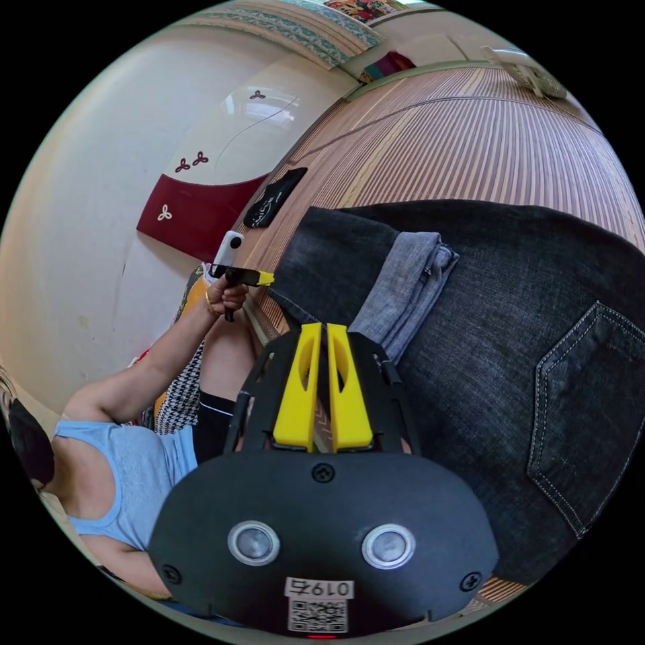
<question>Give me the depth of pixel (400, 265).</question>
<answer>228 mm</answer>
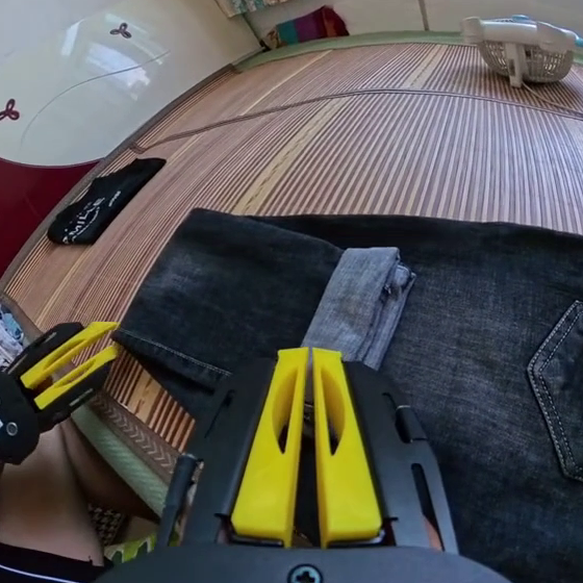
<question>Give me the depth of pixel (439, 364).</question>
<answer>261 mm</answer>
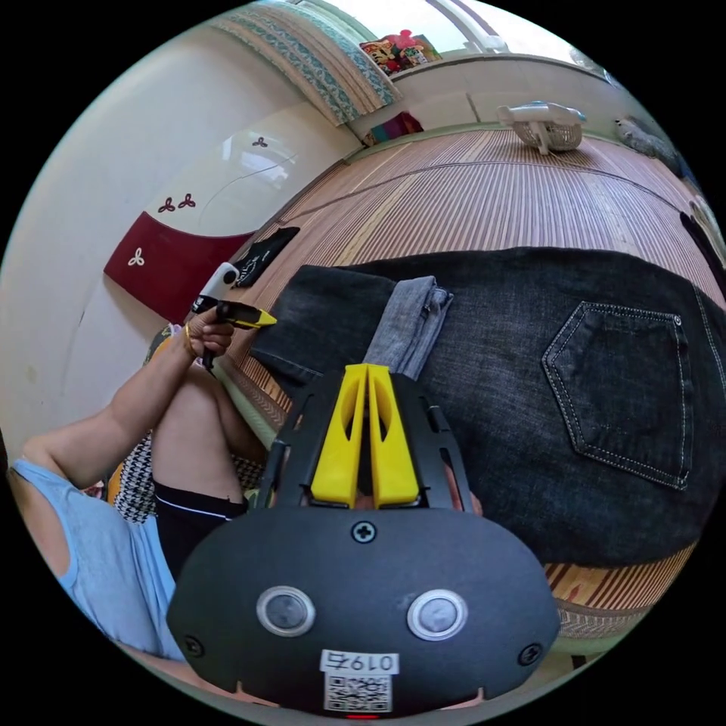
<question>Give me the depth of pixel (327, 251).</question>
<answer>603 mm</answer>
